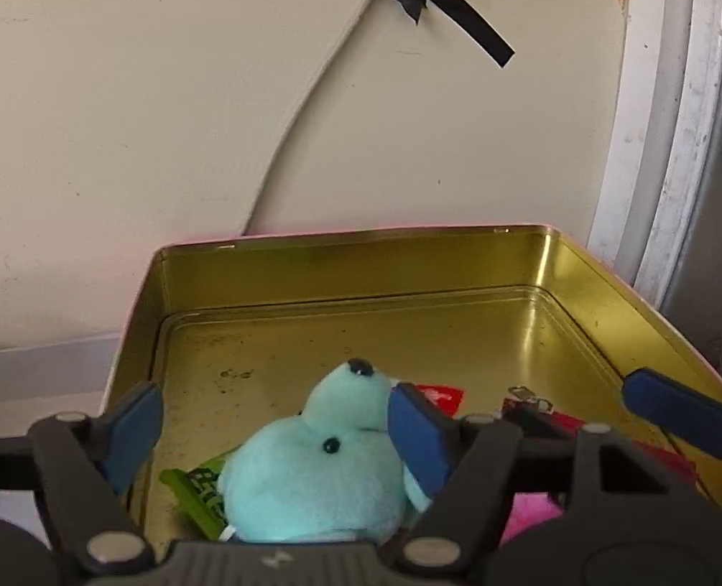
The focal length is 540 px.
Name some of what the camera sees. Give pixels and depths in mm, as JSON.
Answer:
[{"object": "green packet", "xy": [197, 485], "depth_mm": 229}]

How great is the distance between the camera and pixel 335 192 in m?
0.40

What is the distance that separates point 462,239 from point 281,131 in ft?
0.51

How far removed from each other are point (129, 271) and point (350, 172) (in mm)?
177

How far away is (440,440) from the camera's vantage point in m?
0.11

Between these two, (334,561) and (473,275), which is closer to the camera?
(334,561)

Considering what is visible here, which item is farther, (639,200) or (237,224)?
(639,200)

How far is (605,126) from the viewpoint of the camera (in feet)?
1.57

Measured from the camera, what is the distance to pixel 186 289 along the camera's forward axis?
1.204 ft

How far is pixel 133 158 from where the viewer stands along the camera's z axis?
1.048 ft

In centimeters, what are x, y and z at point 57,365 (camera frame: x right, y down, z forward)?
(-21.0, 5.3, 33.2)

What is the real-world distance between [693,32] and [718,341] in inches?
11.86

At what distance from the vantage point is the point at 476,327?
0.41 metres

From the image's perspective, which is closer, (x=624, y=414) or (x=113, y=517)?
(x=113, y=517)

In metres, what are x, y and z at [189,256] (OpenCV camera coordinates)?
(-0.117, -0.025, 0.353)

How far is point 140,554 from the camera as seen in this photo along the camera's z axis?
0.191 feet

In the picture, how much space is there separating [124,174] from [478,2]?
29.0cm

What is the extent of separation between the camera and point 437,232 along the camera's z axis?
0.39m
